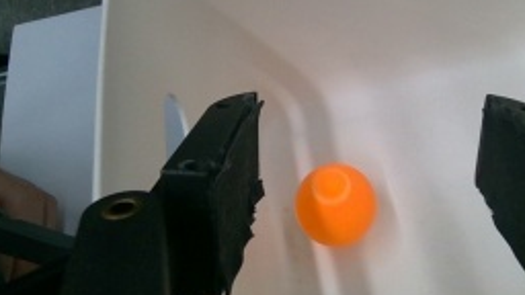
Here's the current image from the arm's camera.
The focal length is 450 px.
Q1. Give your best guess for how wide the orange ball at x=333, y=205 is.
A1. 1.6 inches

